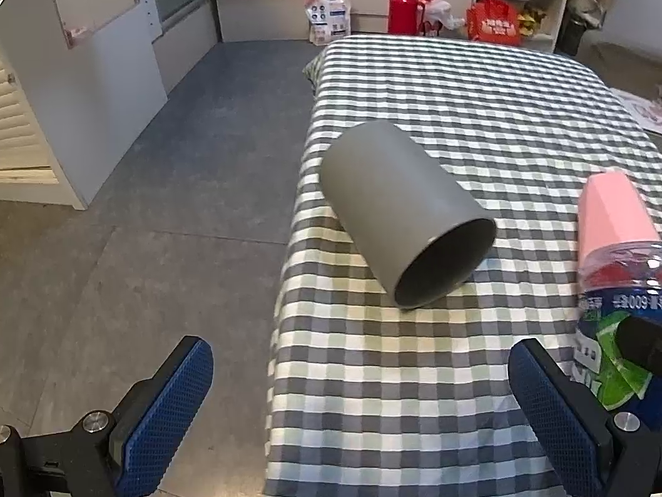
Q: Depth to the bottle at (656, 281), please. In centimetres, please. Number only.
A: 12
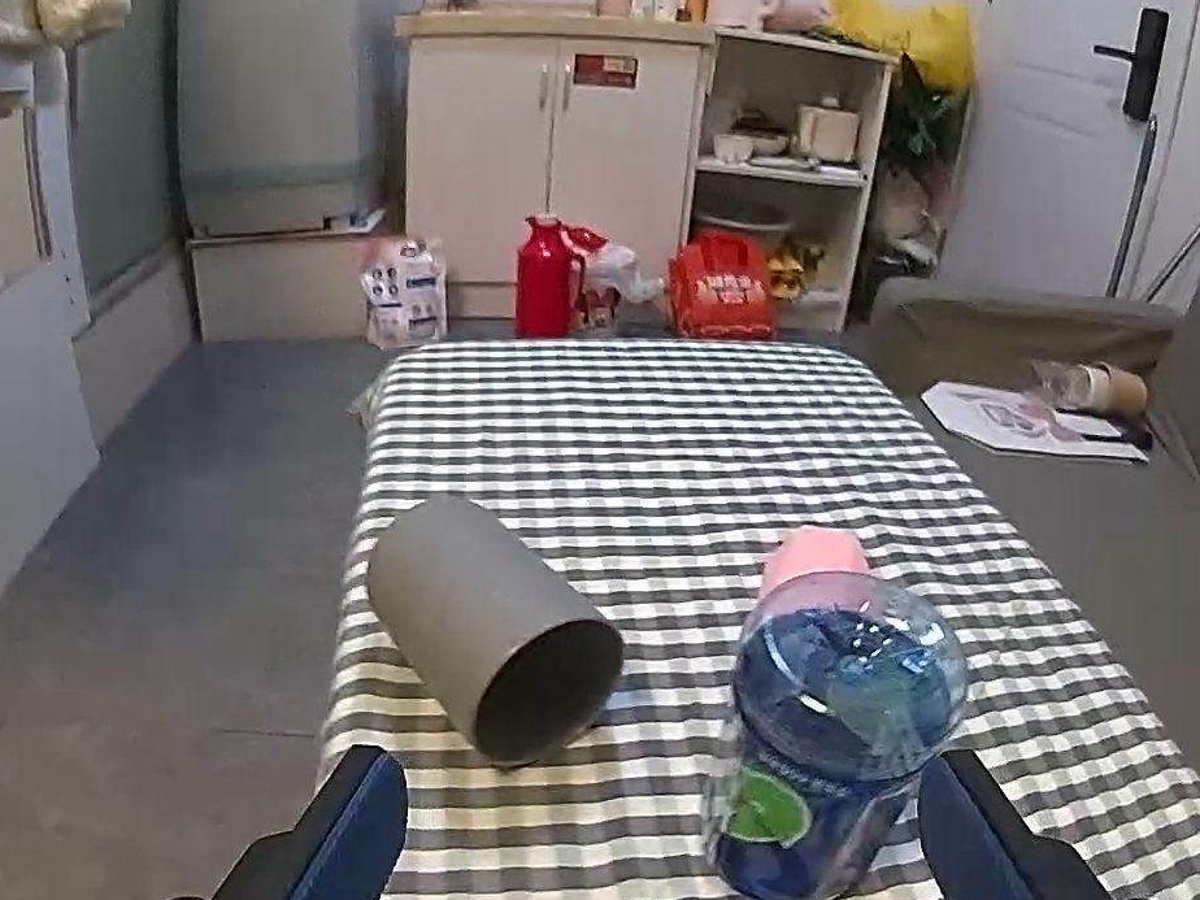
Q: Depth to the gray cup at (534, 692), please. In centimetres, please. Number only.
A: 33
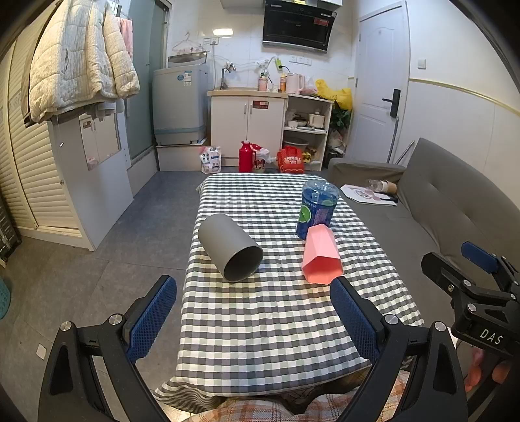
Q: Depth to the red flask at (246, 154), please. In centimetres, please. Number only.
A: 161
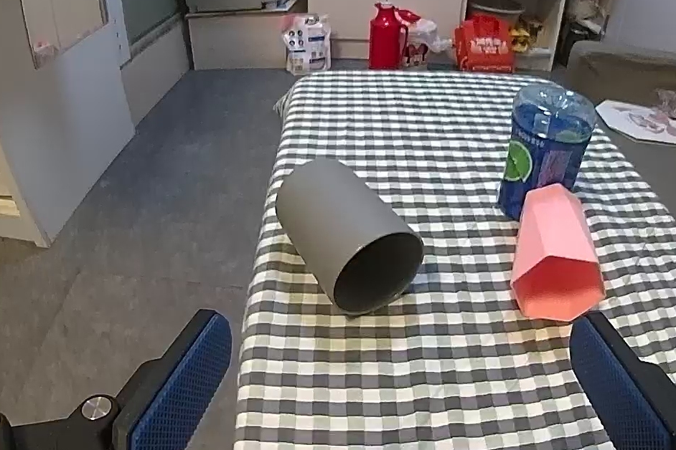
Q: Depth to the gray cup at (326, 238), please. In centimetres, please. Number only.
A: 27
